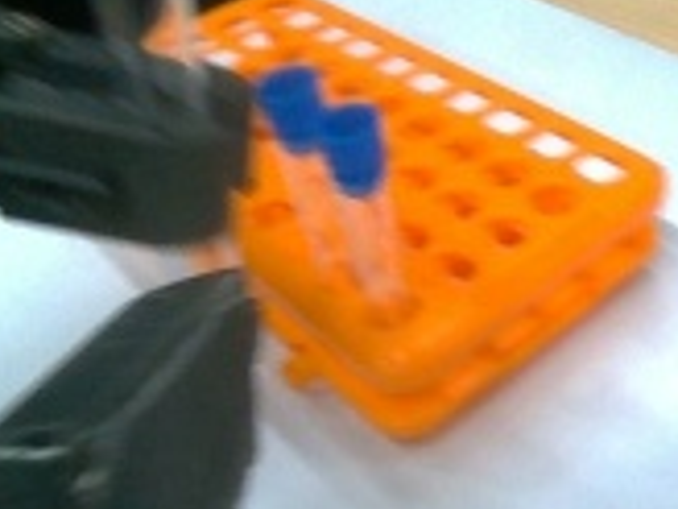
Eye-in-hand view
Q1. Give the depth of the surface at (146, 130) relative to the camera.
A. 0.10 metres
B. 0.16 metres
A1. B

Q2. Are the camera and the surface at (287, 498) less than 0.2 metres apart?
A. No
B. Yes
A2. A

Q3. Estimate the distance between the camera and the surface at (113, 271).
A. 0.23 metres
B. 0.39 metres
A3. B

Q4. Can you tell how far the surface at (626, 2) is from the camera?
A. 0.78 metres
B. 0.51 metres
C. 1.21 metres
A4. B

Q5. What depth would a depth sensor at the camera report for the surface at (494, 35)?
A. 0.91 metres
B. 0.47 metres
A5. B

